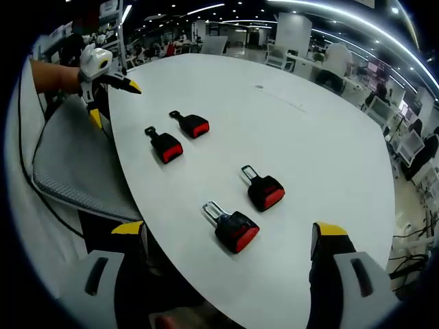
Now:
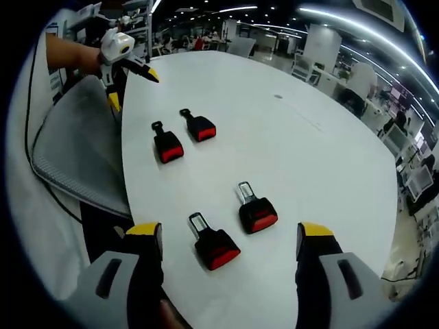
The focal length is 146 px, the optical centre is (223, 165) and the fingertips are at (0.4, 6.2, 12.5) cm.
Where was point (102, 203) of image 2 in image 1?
[115, 213]
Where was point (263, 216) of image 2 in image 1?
[272, 192]
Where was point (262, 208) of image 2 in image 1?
[269, 185]
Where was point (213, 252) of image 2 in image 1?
[234, 236]
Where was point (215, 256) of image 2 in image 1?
[236, 238]
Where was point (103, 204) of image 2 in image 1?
[117, 214]
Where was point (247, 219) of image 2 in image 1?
[258, 198]
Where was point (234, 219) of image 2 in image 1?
[245, 201]
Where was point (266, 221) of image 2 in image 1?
[275, 196]
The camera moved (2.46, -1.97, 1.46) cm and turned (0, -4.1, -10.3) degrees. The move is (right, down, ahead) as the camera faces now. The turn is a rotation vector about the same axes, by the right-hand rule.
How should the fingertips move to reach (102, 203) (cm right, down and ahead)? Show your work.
Match in image 1: (115, 213)
Lens distortion: too large to triangulate
Estimated depth: about 17.0 cm
Right of the camera: about -19.7 cm
Down from the camera: about 6.2 cm
From the fingertips = (right, down, depth) - fingertips = (-19.7, 6.2, 17.0) - (0.4, 6.2, 12.5) = (-20.1, 0.0, 4.5) cm
Between the fingers? no
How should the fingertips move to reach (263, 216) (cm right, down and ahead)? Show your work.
Match in image 1: (272, 192)
Lens distortion: too large to triangulate
Estimated depth: about 20.7 cm
Right of the camera: about 6.1 cm
Down from the camera: about 7.8 cm
From the fingertips = (right, down, depth) - fingertips = (6.1, 7.8, 20.7) - (0.4, 6.2, 12.5) = (5.7, 1.6, 8.2) cm
Between the fingers? no
